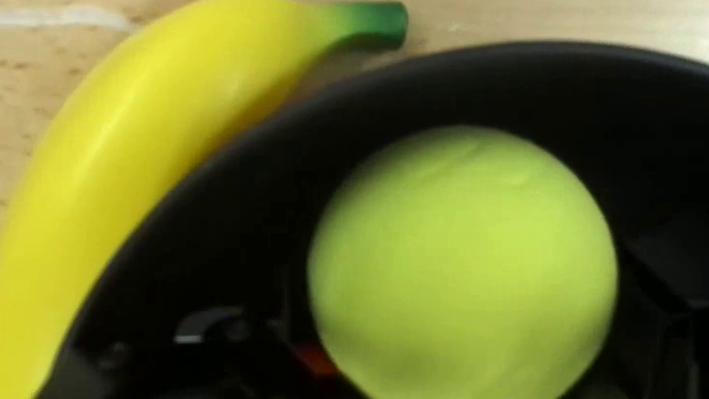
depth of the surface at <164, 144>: 14.4 cm
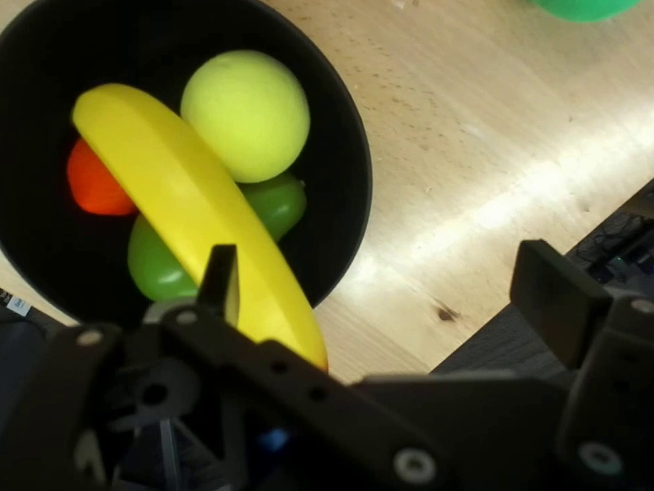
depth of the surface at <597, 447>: 7.3 cm
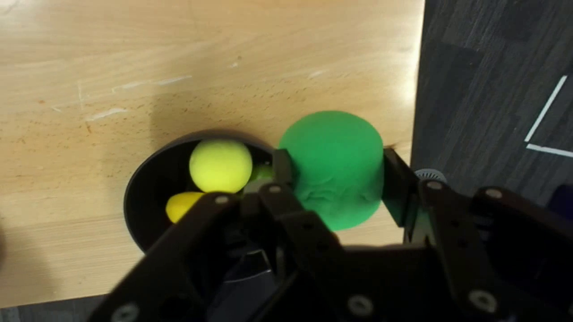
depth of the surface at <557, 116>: 125.3 cm
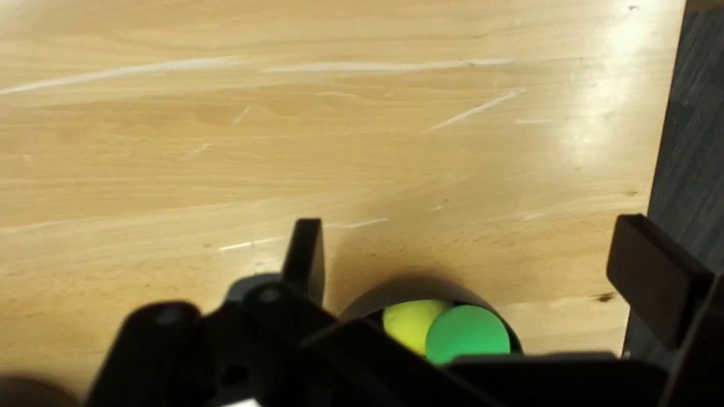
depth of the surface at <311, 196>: 42.4 cm
